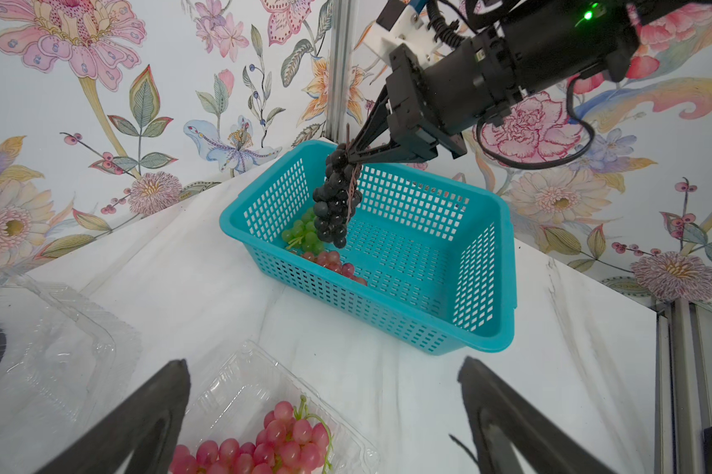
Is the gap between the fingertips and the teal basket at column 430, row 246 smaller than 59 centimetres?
yes
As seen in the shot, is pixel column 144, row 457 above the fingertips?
No.
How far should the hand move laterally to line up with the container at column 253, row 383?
For the container at column 253, row 383: 0.083 metres to the left.
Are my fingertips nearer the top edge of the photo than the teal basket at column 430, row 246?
No.
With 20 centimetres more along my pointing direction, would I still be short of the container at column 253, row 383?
no
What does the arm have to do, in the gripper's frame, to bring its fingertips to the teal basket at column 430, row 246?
The hand-frame displacement from the fingertips to the teal basket at column 430, row 246 is 0.182 metres to the right, 0.172 metres down and 0.351 metres forward.
